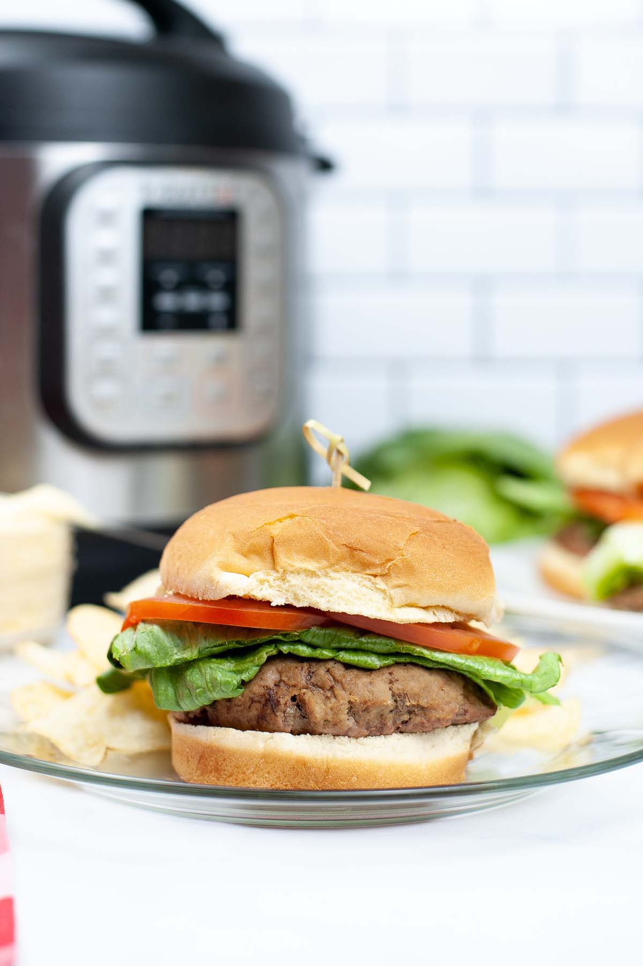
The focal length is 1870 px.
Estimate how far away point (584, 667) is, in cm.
72.3
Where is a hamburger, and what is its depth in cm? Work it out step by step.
Location: (322, 642)
Endpoints: (118, 637), (558, 661)
Span in pixels = sqrt((558 - 118)**2 + (661 - 637)**2) = 441 px
Actual span ~ 14.1 cm
Distance = focal length * actual span / span in pixels = 1870 * 14.1 / 441 = 59.8 cm
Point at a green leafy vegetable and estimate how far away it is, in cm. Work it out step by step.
Location: (237, 660)
Endpoints: (109, 656), (557, 667)
Span in pixels = sqrt((557 - 109)**2 + (667 - 656)**2) = 448 px
Actual span ~ 14.4 cm
Distance = focal length * actual span / span in pixels = 1870 * 14.4 / 448 = 60.1 cm
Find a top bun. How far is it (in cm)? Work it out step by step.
Location: (334, 556)
Endpoints: (169, 542), (491, 571)
Span in pixels = sqrt((491 - 169)**2 + (571 - 542)**2) = 323 px
Actual span ~ 10.3 cm
Distance = focal length * actual span / span in pixels = 1870 * 10.3 / 323 = 59.6 cm
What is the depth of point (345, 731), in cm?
59.2
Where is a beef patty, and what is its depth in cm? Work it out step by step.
Location: (349, 701)
Endpoints: (180, 715), (487, 697)
Span in pixels = sqrt((487 - 180)**2 + (715 - 697)**2) = 308 px
Actual span ~ 9.8 cm
Distance = focal length * actual span / span in pixels = 1870 * 9.8 / 308 = 59.5 cm
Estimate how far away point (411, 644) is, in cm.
60.2
